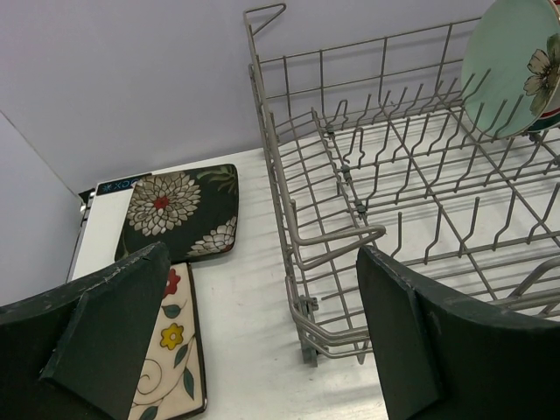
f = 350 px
Operator: Is it false that the black floral square plate at pixel [185, 210] sits left of the photo's centre?
Robot: no
Operator: If the image were rotated 180 degrees, which side would the mint floral plate at pixel [514, 43] be on, right or left?
Robot: left
